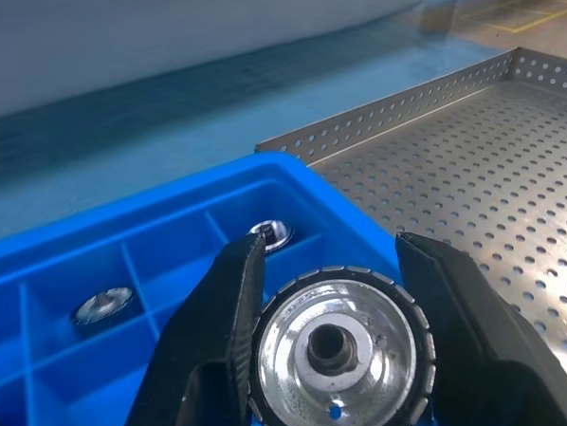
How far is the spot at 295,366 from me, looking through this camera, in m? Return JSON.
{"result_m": 0.073}
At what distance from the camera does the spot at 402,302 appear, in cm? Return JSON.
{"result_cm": 7.6}
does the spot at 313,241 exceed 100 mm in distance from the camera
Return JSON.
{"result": true}
